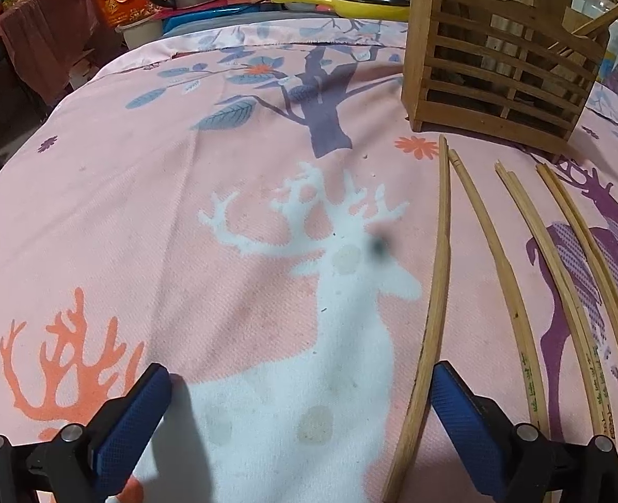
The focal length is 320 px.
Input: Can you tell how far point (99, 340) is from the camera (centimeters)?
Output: Roughly 11.2 cm
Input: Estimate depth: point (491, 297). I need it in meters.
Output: Roughly 0.126 m
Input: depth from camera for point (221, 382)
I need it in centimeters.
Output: Roughly 10.6 cm
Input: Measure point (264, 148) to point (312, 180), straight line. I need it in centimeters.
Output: Roughly 4.2 cm
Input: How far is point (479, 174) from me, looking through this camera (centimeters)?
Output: Roughly 17.8 cm
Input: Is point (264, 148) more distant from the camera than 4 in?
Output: Yes
